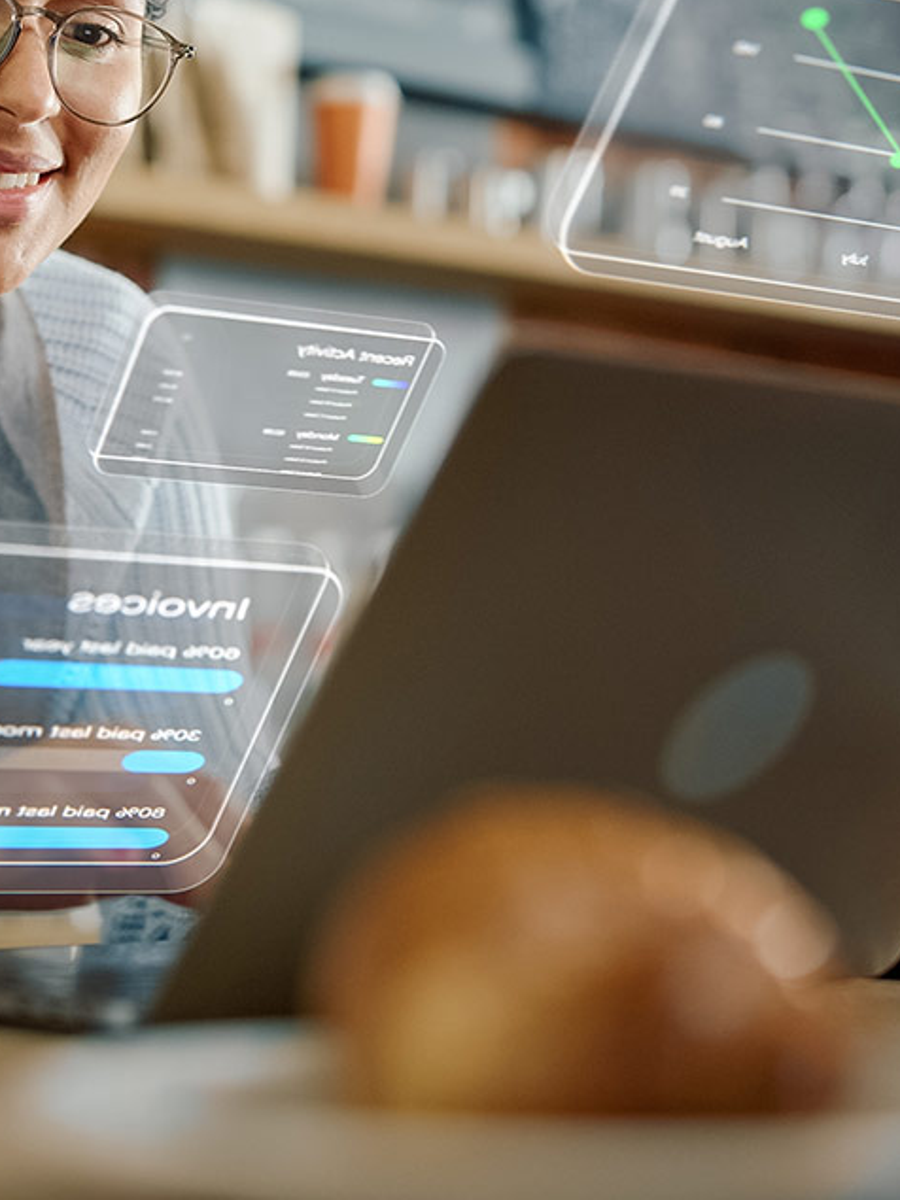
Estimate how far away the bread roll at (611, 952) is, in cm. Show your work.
Endpoints: (312, 956), (832, 952)
Real span ≈ 9.8 cm
Span in the image = sqrt((832 - 312)^2 + (956 - 952)^2) = 520 px
Focal length ≈ 1990 px
Distance = focal length * real span / span in the image = 1990 * 9.8 / 520 = 37.5 cm
